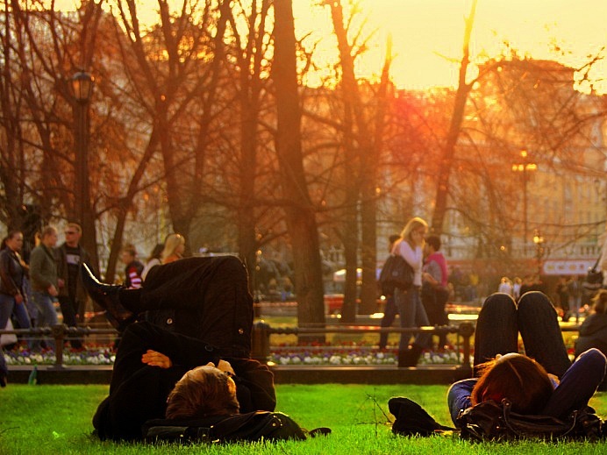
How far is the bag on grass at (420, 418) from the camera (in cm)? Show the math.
Opposite edges: (391, 427), (455, 429)
Physical size ≈ 38.6 cm
Size in the image = sqrt((455 - 391)^2 + (429 - 427)^2) = 64 px
Focal length ≈ 1260 px
Depth = focal length * physical size / size in the image = 1260 * 38.6 / 64 = 759.9 cm
